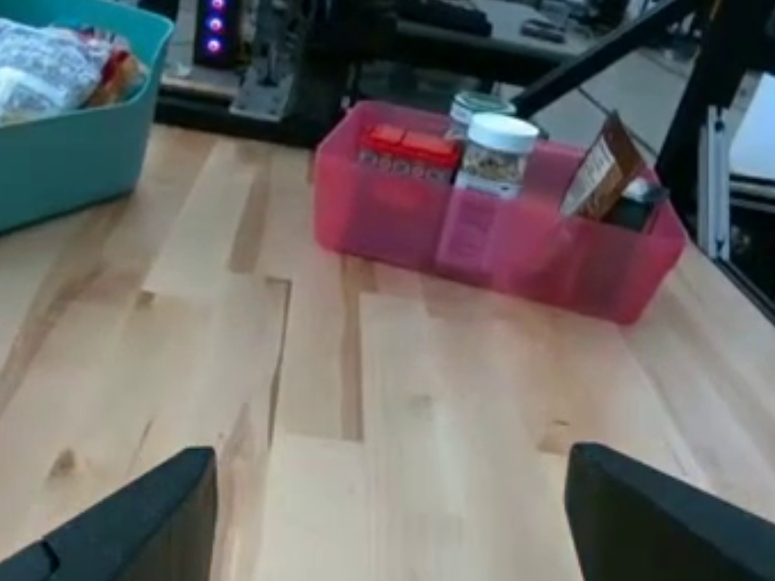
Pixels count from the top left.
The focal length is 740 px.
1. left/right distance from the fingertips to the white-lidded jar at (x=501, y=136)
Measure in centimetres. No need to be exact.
10 cm to the right
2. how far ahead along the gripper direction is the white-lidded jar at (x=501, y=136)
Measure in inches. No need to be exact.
~15 in
